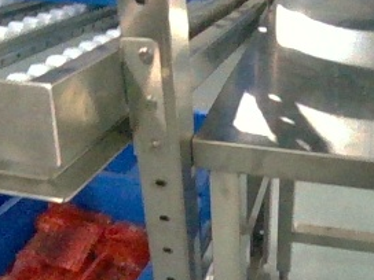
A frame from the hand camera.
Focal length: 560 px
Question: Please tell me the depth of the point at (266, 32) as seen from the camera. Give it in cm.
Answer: roughly 93.8cm

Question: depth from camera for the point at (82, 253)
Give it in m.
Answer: roughly 1.034m

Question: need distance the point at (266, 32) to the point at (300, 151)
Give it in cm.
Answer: roughly 39.7cm

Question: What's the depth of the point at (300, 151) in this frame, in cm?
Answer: roughly 58.9cm

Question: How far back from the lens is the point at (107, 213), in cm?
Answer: roughly 115.2cm

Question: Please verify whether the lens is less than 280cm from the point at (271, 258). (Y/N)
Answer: Y

